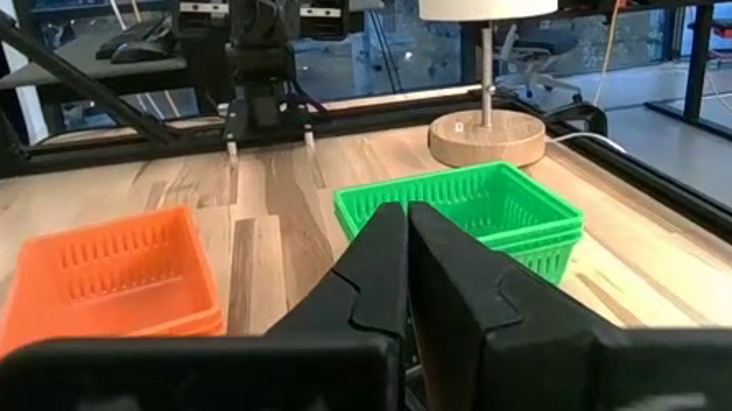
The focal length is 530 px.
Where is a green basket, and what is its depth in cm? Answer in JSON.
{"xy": [495, 203], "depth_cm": 44.7}
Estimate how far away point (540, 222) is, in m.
0.398
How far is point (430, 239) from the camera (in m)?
0.085
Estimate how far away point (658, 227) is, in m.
0.465
